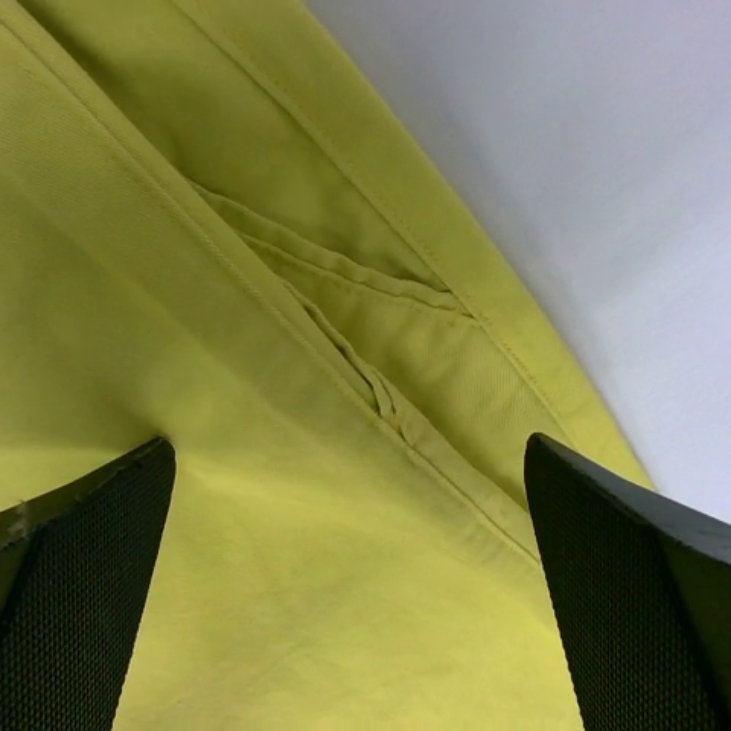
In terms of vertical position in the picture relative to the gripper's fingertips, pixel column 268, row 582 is further down.
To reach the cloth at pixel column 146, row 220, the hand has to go left.
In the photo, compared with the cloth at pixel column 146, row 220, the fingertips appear lower.
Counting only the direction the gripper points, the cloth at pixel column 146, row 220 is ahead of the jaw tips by 2.0 centimeters.
